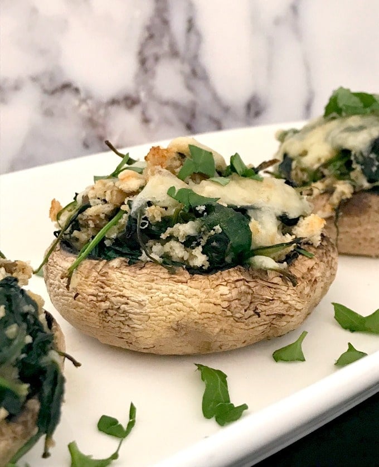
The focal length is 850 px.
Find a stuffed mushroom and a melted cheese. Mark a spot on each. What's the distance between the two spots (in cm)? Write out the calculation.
Stuffed mushroom: at (188, 254), depth ≈ 18.5 cm
Melted cheese: at (256, 195), depth ≈ 19.4 cm
Offset in the image plane ≈ 2.0 cm
Depth offset = 19.4 - 18.5 = 0.9 cm
Distance = √(offset in the image plane² + depth offset²) = √(2.0² + 0.9²) = 2.2 cm
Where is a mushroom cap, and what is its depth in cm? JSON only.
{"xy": [186, 301], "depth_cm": 18.1}
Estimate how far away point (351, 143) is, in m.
0.230
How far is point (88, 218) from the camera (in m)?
0.194
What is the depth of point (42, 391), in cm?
15.6
